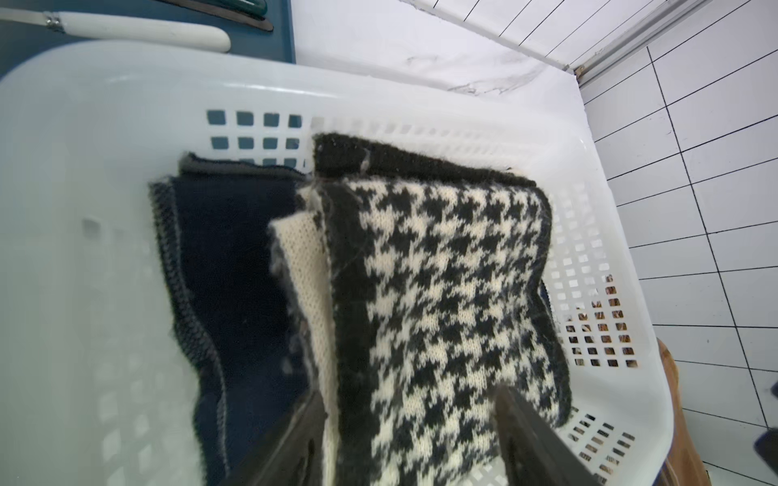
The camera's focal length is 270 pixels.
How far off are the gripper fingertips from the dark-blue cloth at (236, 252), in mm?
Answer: 102 millimeters.
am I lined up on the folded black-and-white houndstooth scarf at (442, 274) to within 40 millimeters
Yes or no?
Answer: Yes.
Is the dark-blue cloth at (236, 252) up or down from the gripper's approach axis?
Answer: Up.
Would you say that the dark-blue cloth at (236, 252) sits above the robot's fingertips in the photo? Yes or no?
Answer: Yes.
